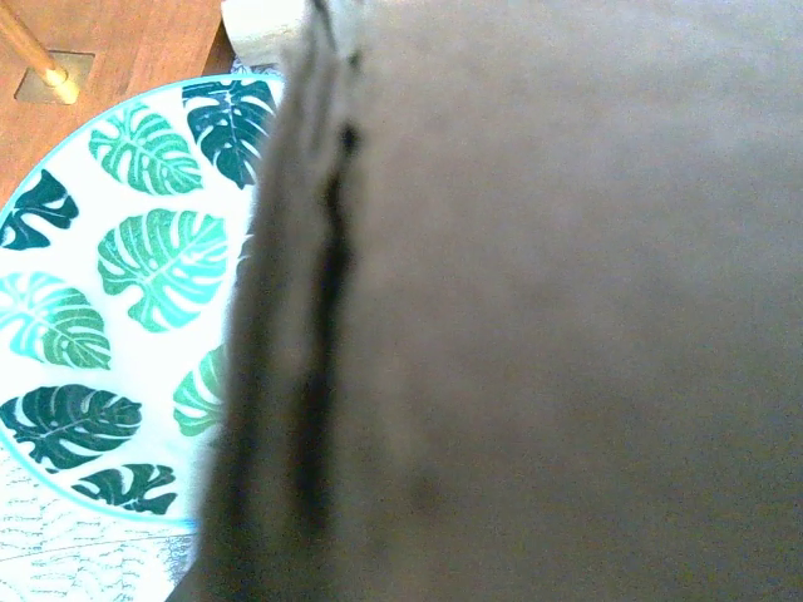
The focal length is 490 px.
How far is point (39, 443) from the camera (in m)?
0.116
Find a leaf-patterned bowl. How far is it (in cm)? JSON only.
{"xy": [123, 231], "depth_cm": 15.7}
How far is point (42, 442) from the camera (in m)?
0.117
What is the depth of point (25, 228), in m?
0.134
